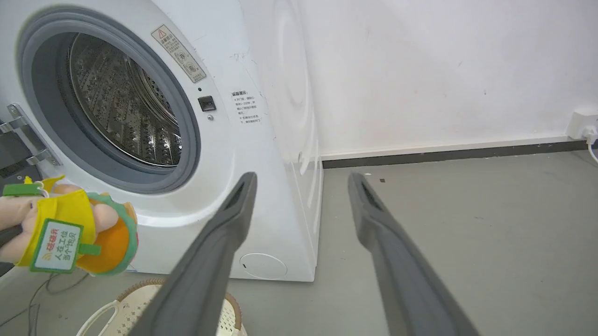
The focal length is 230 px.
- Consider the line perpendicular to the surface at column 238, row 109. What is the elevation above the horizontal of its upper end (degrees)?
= 3
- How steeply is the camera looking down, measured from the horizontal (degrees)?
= 34
